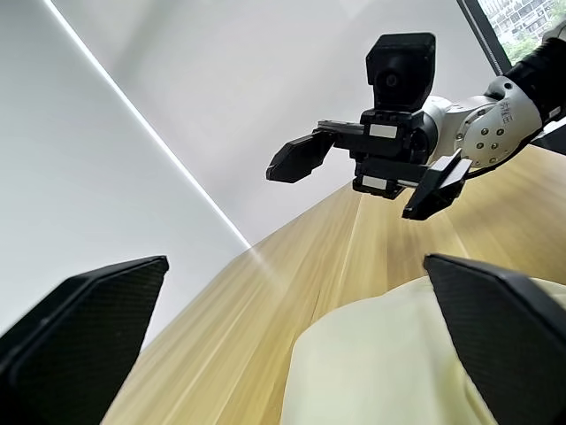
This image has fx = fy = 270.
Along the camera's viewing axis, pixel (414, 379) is 20.0 cm out.
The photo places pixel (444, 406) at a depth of 17.2 cm.
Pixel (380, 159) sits 21.7 cm from the camera.
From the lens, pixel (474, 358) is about 7.4 cm away.
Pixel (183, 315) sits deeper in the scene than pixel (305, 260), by 23.6 cm.
